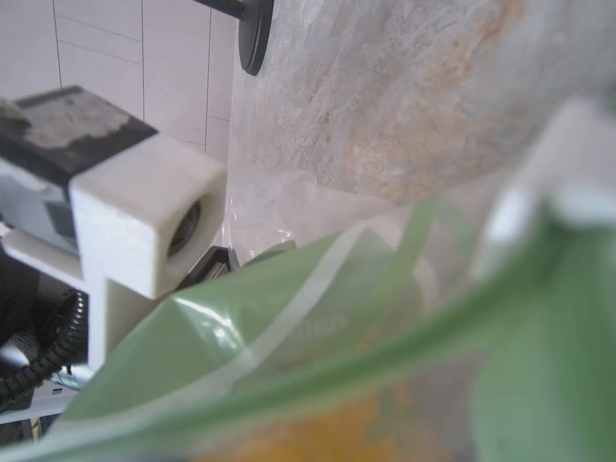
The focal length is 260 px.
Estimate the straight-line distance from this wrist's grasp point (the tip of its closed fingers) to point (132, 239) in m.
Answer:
0.077

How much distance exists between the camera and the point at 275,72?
0.277m

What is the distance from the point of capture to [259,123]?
328 millimetres

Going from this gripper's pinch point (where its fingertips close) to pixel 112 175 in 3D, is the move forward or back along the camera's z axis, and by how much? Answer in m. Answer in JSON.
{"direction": "back", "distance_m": 0.033}

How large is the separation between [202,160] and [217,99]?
2.101ft

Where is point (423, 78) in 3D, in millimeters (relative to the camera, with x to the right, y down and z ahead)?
(46, -56, 103)

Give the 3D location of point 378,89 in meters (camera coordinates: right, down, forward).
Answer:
(0.035, -0.064, 0.128)

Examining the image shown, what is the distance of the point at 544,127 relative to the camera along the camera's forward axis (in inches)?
2.59

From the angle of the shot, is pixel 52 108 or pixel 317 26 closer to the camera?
pixel 52 108

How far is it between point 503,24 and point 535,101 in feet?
0.087

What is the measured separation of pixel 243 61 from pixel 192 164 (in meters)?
0.337

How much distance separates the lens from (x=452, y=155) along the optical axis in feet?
0.294

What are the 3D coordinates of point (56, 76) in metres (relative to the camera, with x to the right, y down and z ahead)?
(-0.479, -0.275, 0.528)

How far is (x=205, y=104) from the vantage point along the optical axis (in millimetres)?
622

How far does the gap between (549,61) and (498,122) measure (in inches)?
0.61

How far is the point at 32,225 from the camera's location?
67 millimetres

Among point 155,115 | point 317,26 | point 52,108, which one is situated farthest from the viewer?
point 155,115

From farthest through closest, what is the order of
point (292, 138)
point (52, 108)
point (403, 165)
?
point (292, 138) → point (403, 165) → point (52, 108)

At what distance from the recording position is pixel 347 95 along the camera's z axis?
0.153 m

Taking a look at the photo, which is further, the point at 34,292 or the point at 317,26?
the point at 317,26

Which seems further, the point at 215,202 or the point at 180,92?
the point at 180,92

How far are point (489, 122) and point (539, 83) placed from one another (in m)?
0.013

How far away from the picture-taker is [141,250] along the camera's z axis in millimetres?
59

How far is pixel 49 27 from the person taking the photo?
1.677ft

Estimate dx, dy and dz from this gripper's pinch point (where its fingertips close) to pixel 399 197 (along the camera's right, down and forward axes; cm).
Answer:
(3.5, -6.9, 1.9)

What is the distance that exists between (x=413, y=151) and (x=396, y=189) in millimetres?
16

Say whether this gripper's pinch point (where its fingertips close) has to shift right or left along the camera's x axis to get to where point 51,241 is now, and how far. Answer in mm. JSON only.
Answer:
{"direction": "left", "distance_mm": 69}
